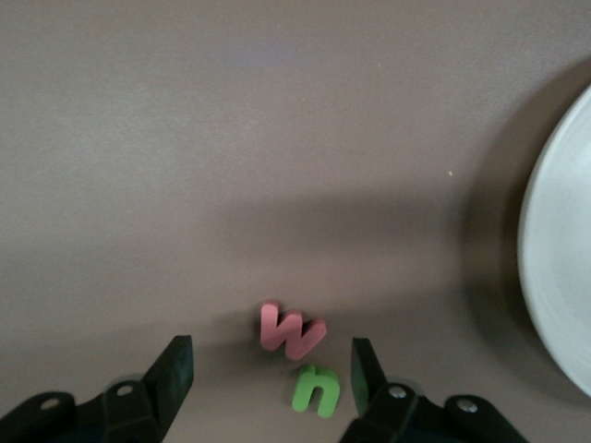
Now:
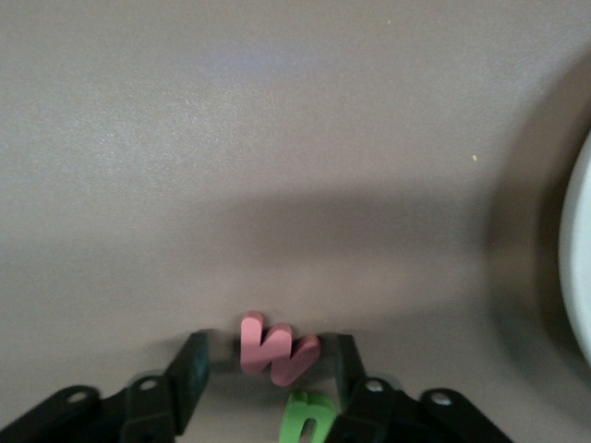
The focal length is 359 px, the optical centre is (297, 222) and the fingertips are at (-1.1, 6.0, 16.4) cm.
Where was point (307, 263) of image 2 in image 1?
[315, 259]
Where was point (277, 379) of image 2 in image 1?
[290, 354]
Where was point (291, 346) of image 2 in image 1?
[301, 328]
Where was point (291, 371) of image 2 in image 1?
[302, 348]
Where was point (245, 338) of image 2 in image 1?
[264, 321]
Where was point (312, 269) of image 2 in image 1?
[319, 264]
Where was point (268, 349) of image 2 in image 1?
[282, 330]
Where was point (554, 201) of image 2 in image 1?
[516, 207]
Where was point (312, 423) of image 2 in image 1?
[319, 390]
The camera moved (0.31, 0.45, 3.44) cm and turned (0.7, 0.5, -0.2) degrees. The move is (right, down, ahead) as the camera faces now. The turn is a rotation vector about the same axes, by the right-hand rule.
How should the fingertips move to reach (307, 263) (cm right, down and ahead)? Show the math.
Same point in image 1: (315, 259)
Lens distortion: small
With the camera's turn undone = (315, 259) rotated by (-0.7, -0.5, 0.2) degrees = (312, 263)
Shift in x = 312 - 307 = 5 px, too small to triangulate
Depth by eye: about 15.3 cm
Right of the camera = (x - centre x) * depth / focal length = (307 - 297) * 15.3 / 359 = 0.4 cm
Down from the camera = (y - centre y) * depth / focal length = (263 - 222) * 15.3 / 359 = 1.7 cm
From the fingertips = (right, down, depth) - fingertips = (0.4, 1.7, 15.3) - (-1.1, 6.0, 16.4) = (1.5, -4.3, -1.1) cm
Between the fingers? no
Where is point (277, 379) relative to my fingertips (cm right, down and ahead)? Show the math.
Same point in image 1: (290, 354)
Lens distortion: small
With the camera's turn undone = (290, 354) rotated by (-0.7, -0.5, 0.2) degrees = (286, 359)
Shift in y = 359 - 379 = -20 px
Pixels from centre = 359 - 222 = 137 px
Depth = (focal length * move down - pixels from centre * move ahead) / shift = (359 * 0.45 - 137 * 3.44) / (-20) = (161.55 - 471.28) / (-20) = -309.73 / (-20) = 15.5 cm
Right of the camera = (x - centre x) * depth / focal length = (277 - 297) * 15.5 / 359 = -0.9 cm
Down from the camera = (y - centre y) * depth / focal length = (379 - 222) * 15.5 / 359 = 6.8 cm
From the fingertips = (right, down, depth) - fingertips = (-0.9, 6.8, 15.5) - (-1.1, 6.0, 16.4) = (0.2, 0.8, -0.9) cm
Between the fingers? yes
